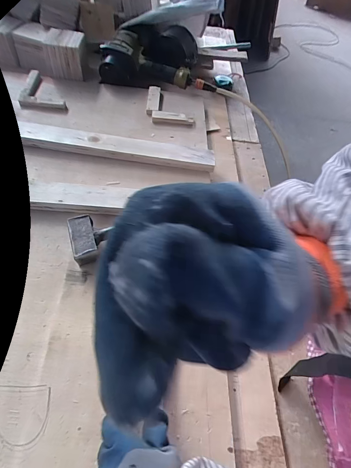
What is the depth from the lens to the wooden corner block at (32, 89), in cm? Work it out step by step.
Edges: (18, 101), (65, 101)
Real size parallel to the image plane: about 11.9 cm
Apparent size = 65 - 18 = 47 px
Focal length: about 290 px
Distance = focal length * real size / apparent size = 290 * 11.9 / 47 = 73.4 cm
